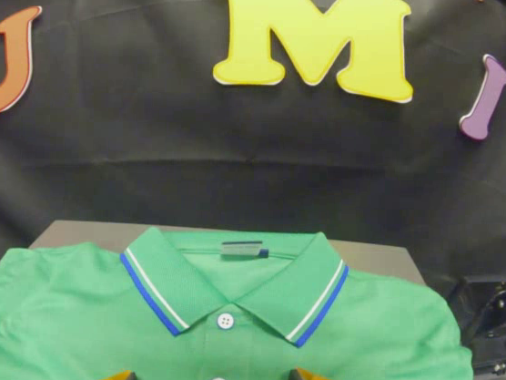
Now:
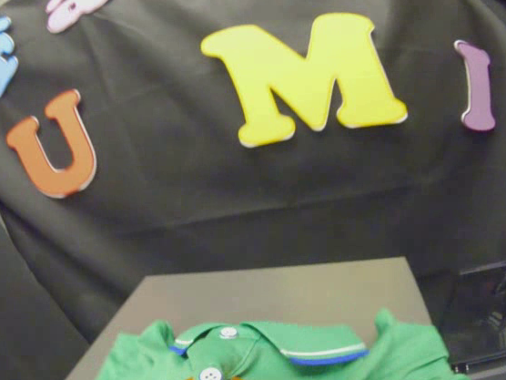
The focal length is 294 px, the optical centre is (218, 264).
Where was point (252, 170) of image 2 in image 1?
[216, 113]
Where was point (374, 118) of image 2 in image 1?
[376, 90]
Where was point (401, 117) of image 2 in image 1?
[405, 98]
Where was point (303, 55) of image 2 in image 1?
[322, 10]
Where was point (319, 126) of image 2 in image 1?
[313, 81]
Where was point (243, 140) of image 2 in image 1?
[217, 76]
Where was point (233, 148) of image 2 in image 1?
[201, 83]
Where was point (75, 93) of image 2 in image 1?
[38, 9]
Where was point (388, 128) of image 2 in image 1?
[387, 104]
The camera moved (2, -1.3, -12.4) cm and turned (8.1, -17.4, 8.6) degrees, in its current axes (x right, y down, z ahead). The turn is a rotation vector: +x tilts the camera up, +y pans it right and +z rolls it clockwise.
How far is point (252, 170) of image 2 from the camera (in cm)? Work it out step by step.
Same point in image 1: (216, 113)
Lens distortion: too large to triangulate
Depth by eye ≈ 59.1 cm
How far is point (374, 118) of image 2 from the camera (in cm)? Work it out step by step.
Same point in image 1: (376, 90)
Lens distortion: too large to triangulate
Depth by eye ≈ 45.2 cm
